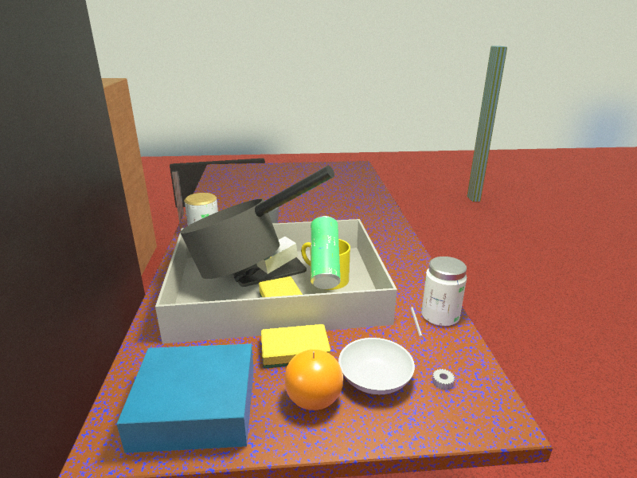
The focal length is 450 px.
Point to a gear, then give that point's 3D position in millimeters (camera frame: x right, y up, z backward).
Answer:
(443, 379), at (185, -208, -662)

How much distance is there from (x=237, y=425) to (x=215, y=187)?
99.8 centimetres

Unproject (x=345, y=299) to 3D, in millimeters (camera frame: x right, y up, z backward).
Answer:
(47, -104, -761)

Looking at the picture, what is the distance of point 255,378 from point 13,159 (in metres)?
0.78

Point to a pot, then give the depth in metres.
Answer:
(242, 231), 0.795 metres

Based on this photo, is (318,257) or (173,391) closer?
(173,391)

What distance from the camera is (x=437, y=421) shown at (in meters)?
0.61

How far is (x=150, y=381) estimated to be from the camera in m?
0.60

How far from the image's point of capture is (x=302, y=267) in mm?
959

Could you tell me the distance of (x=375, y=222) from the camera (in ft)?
3.92

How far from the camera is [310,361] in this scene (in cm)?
60.4

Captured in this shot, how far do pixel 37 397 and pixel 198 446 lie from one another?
28.77 inches

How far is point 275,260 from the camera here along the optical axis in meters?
0.89

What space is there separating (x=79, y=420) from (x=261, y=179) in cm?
90.0

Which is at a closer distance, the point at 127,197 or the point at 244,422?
the point at 244,422

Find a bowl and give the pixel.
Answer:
(376, 366)

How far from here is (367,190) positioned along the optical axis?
1.42 meters

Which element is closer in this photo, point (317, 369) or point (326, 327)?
point (317, 369)

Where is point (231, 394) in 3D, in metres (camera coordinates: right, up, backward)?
(-0.113, -0.202, -0.580)

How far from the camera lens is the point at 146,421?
541mm

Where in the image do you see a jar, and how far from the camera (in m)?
(443, 291), 0.757 m
